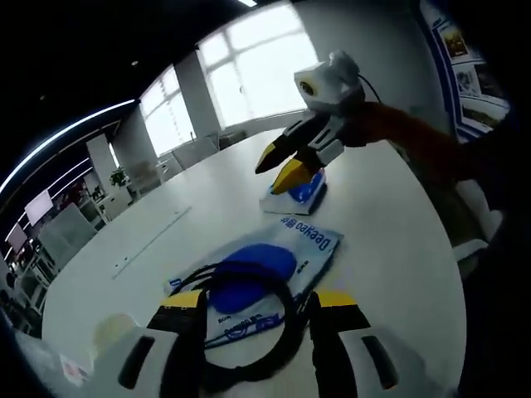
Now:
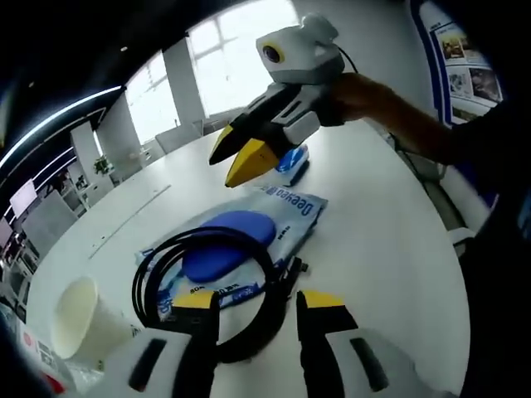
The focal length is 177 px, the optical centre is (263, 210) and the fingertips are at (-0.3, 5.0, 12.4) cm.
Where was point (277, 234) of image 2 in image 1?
[296, 268]
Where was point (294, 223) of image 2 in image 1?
[312, 258]
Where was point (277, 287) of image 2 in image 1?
[295, 317]
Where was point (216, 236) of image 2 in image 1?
[240, 271]
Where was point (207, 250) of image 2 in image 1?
[232, 285]
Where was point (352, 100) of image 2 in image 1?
[372, 127]
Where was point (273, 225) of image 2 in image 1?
[293, 259]
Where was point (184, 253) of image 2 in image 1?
[211, 286]
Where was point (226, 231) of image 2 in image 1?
[248, 267]
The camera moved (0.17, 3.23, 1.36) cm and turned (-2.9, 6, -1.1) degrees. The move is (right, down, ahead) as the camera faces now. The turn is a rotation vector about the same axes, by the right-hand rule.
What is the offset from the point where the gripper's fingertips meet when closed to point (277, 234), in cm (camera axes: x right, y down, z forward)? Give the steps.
In image 1: (296, 268)
Lens distortion: too large to triangulate
Estimated depth ≈ 18.9 cm
Right of the camera = (x - centre x) · depth / focal length = (277 - 263) · 18.9 / 177 = 1.5 cm
Down from the camera = (y - centre y) · depth / focal length = (234 - 210) · 18.9 / 177 = 2.6 cm
From the fingertips = (right, down, depth) - fingertips = (1.5, 2.6, 18.9) - (-0.3, 5.0, 12.4) = (1.8, -2.4, 6.5) cm
Would the fingertips close on that exact spot? no
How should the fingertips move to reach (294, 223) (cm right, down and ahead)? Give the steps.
In image 1: (312, 258)
Lens distortion: too large to triangulate
Estimated depth ≈ 18.9 cm
Right of the camera = (x - centre x) · depth / focal length = (294 - 263) · 18.9 / 177 = 3.3 cm
Down from the camera = (y - centre y) · depth / focal length = (223 - 210) · 18.9 / 177 = 1.4 cm
From the fingertips = (right, down, depth) - fingertips = (3.3, 1.4, 18.9) - (-0.3, 5.0, 12.4) = (3.6, -3.6, 6.5) cm
Would the fingertips close on that exact spot? no
